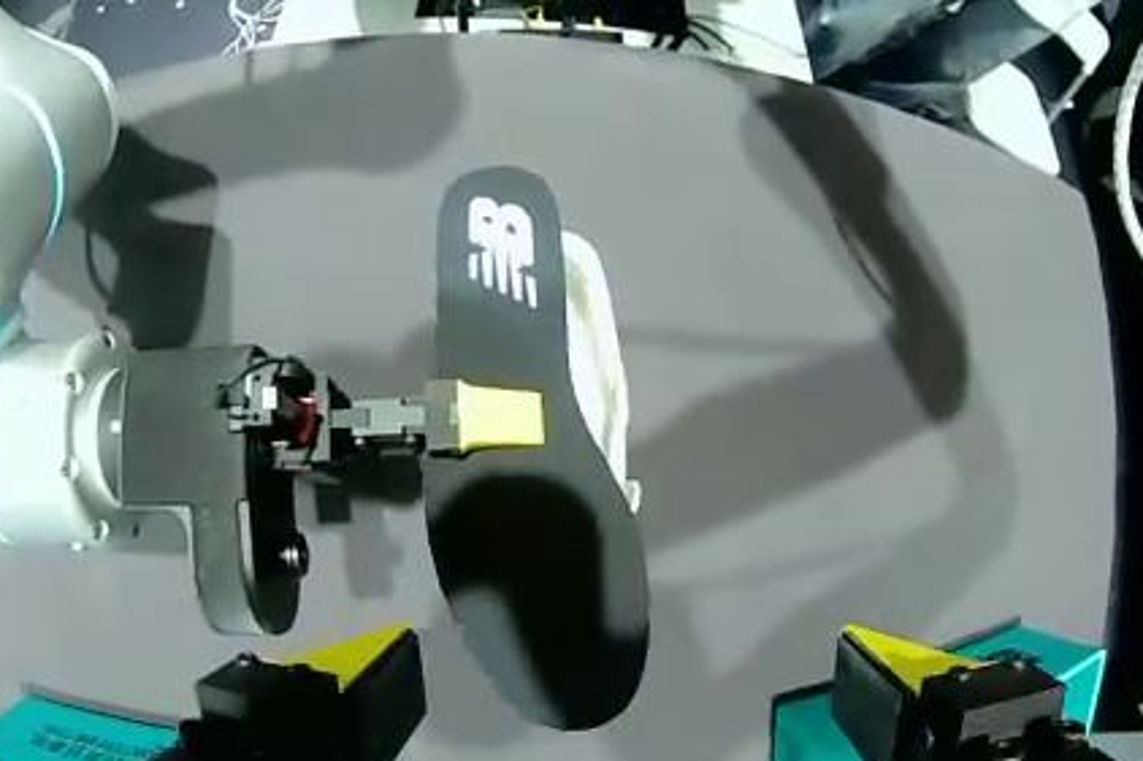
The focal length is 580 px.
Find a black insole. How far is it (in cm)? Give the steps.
Pixel: (532, 529)
Endpoints: (426, 476), (589, 435)
Span in pixels = sqrt((589 - 426)^2 + (476 - 435)^2) = 168 px
Physical span: about 7.1 cm
Depth = focal length * physical span / span in pixels = 580 * 7.1 / 168 = 24.5 cm
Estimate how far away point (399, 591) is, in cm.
39.1
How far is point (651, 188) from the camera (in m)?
0.46
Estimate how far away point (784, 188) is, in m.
0.50
